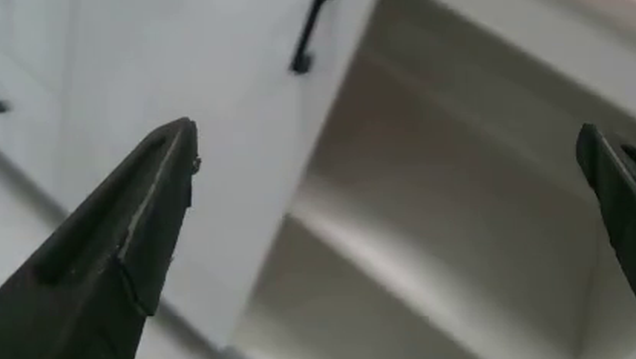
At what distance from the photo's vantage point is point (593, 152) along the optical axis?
4.40 inches

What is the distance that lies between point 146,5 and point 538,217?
2.144ft

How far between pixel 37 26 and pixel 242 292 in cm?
47.0

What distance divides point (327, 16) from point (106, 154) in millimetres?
427

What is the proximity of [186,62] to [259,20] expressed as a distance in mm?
123

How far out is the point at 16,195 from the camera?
3.282 ft

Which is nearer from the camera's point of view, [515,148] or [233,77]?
[233,77]

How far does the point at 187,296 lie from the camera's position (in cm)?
74.0

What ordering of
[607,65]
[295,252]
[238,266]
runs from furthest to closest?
[295,252] → [238,266] → [607,65]

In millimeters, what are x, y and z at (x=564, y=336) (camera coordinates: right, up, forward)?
(311, -198, 620)

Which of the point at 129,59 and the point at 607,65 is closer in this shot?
the point at 607,65

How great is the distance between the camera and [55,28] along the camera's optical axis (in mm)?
697

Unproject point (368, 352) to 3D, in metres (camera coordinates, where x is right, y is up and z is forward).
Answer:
(0.084, -0.279, 0.828)

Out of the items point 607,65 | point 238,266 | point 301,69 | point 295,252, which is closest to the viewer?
point 607,65

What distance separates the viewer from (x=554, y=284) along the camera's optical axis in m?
0.69

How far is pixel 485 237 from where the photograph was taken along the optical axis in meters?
0.72

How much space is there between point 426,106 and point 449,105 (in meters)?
0.04

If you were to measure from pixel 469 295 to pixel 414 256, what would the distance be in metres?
0.08

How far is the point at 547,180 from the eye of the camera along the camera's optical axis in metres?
0.87

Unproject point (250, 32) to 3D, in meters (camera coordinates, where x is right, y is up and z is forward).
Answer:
(-0.069, 0.152, 0.516)

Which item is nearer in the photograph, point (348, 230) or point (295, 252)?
point (348, 230)

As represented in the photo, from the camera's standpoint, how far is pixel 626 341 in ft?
1.53

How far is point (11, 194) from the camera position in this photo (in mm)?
1001
